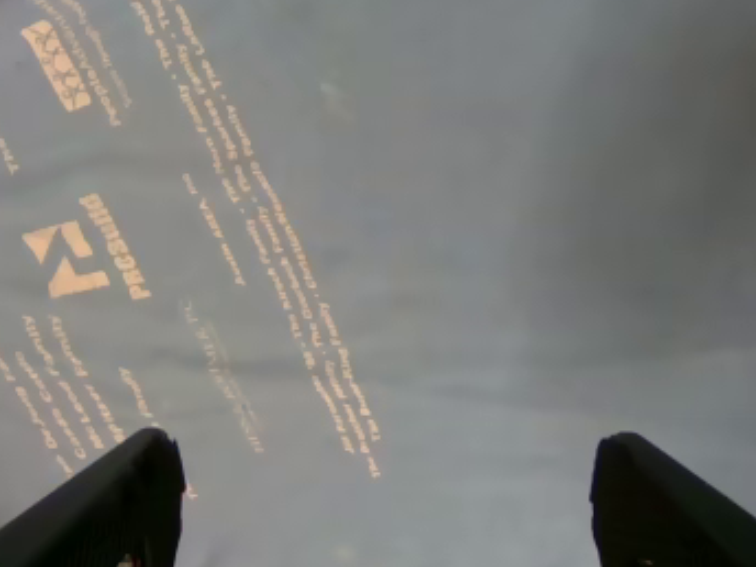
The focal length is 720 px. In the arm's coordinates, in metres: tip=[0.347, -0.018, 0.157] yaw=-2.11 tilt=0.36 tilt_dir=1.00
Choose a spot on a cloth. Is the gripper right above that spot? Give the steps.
Cloth: at (510, 137)
Spot straight below the gripper: (565, 125)
Gap right in the picture ≈ -0.017 m
Gap up in the picture ≈ -0.007 m
Picture right, in the arm's axes = (cos(yaw), sin(yaw)) = (cos(-2.11), sin(-2.11)) = (-0.513, -0.858)
Picture up, in the arm's axes = (-sin(yaw), cos(yaw)) = (0.858, -0.513)
Move = gap right × picture right + gap up × picture up = -0.017 × (-0.513, -0.858) + (-0.007) × (0.858, -0.513) = (0.003, 0.018) m
New position = tip + move = (0.347, -0.018) + (0.003, 0.018) = (0.350, 0.000) m
Length of the move = √(0.003² + 0.018²) = 0.018 m
Lined up (within 0.02 m)? 0.018 < 0.02, so yes
